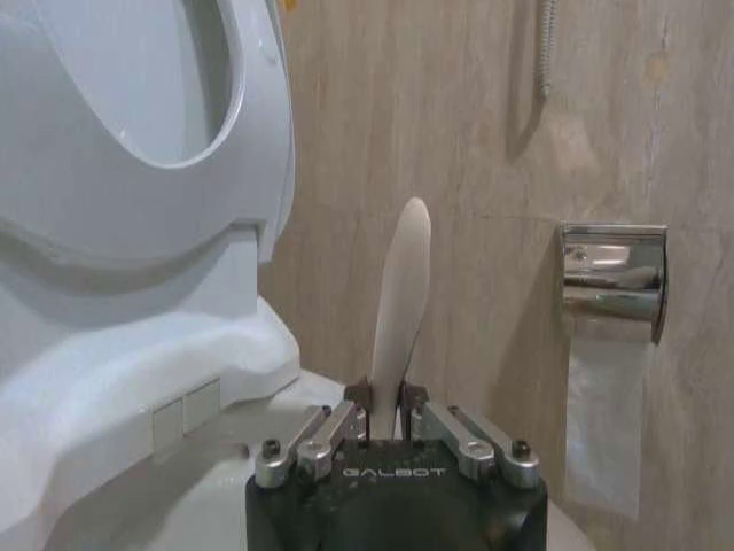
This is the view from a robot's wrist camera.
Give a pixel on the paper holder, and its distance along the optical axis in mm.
614,277, 539 mm
